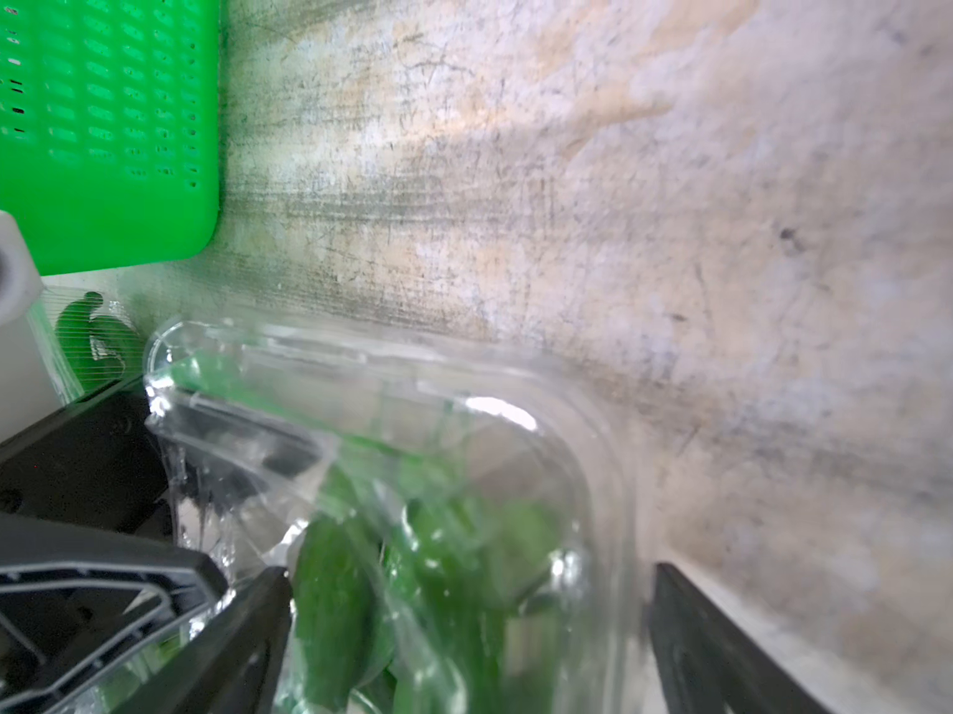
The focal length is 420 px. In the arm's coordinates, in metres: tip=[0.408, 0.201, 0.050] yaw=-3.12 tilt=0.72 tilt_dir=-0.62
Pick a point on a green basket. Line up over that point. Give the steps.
Green basket: pixel (53, 102)
Where the gripper would land: (546, 529)
Gap right in the picture ~ -0.164 m
Gap up in the picture ~ 0.136 m
Picture right, in the arm's axes = (cos(yaw), sin(yaw)) = (cos(-3.12), sin(-3.12)) = (-1.000, -0.022)
Picture up, in the arm's axes = (-sin(yaw), cos(yaw)) = (0.022, -1.000)
Move = gap right * picture right + gap up * picture up = -0.164 * (-1.000, -0.022) + 0.136 * (0.022, -1.000) = (0.167, -0.132) m
Goal = tip + move = (0.408, 0.201) + (0.167, -0.132) = (0.575, 0.069) m
Distance to move = sqrt(0.167**2 + (-0.132)**2) = 0.213 m
Lined up before the move (within 0.02 m)? 0.213 >= 0.02, so no
